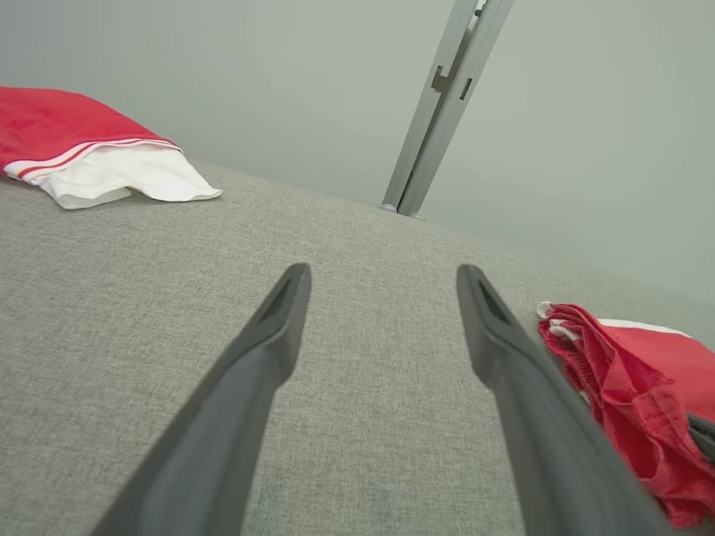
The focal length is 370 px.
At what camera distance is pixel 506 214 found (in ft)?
2.41

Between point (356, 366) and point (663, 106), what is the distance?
0.76 m

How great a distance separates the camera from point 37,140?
11.67 inches

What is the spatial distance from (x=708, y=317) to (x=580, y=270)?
0.20 m

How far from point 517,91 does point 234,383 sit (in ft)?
2.23

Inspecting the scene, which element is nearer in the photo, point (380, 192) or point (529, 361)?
point (529, 361)

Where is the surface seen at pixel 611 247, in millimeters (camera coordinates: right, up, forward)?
(578, 47, 793)

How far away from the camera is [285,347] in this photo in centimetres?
8.3

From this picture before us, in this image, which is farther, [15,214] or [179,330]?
[15,214]

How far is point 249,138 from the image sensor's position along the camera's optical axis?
631mm

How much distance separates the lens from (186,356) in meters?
0.19

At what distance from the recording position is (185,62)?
0.56m

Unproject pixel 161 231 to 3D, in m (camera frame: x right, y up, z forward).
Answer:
(-0.139, 0.026, 0.260)

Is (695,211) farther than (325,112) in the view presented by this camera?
Yes

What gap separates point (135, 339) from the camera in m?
0.19

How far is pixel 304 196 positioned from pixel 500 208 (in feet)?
1.62

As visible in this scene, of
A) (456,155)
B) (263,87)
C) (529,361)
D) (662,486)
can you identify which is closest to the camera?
(529,361)

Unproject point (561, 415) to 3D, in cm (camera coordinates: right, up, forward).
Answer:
(3.5, -2.5, 6.1)

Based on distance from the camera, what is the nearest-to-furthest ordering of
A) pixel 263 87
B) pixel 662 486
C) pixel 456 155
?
pixel 662 486, pixel 263 87, pixel 456 155

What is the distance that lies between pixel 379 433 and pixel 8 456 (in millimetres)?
154

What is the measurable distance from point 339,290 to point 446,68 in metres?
0.49

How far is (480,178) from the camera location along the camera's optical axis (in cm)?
68.6

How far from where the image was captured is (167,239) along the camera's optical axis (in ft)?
0.83
